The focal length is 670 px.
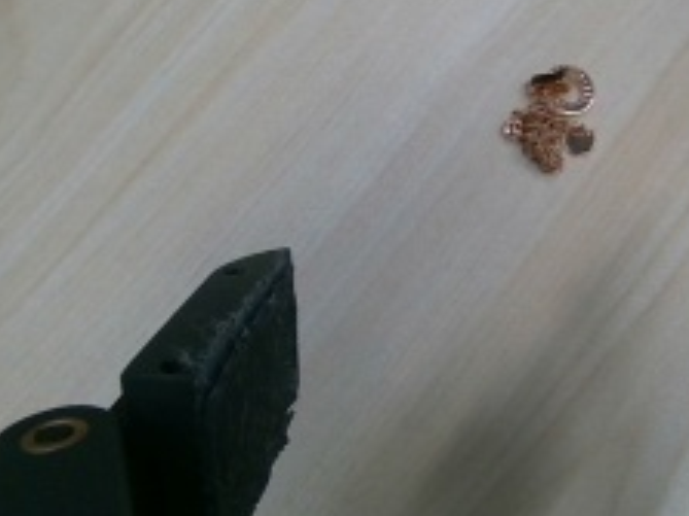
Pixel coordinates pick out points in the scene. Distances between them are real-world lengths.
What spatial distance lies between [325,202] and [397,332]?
34 millimetres

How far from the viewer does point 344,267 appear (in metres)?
0.150

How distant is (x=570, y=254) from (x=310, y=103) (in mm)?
70

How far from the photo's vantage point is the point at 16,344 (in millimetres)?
158

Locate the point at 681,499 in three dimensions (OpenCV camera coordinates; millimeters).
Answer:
(67, 48, 125)

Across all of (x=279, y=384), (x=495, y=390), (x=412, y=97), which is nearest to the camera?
(x=279, y=384)

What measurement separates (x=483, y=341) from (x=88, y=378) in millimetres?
85

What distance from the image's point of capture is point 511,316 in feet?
0.460

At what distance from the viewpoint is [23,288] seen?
162 millimetres

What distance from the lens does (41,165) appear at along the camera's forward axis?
16.9 cm

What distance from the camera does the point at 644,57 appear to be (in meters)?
0.150

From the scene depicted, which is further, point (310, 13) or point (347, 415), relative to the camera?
point (310, 13)

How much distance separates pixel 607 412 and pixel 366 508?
0.053m

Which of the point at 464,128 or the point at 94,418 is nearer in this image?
the point at 94,418

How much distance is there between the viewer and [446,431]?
13.7 cm

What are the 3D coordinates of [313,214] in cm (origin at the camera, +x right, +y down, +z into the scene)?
(-0.6, -1.0, 15.4)

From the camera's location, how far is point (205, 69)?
169mm

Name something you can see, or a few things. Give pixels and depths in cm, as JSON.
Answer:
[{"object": "trinket", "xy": [548, 118], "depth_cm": 14.9}]
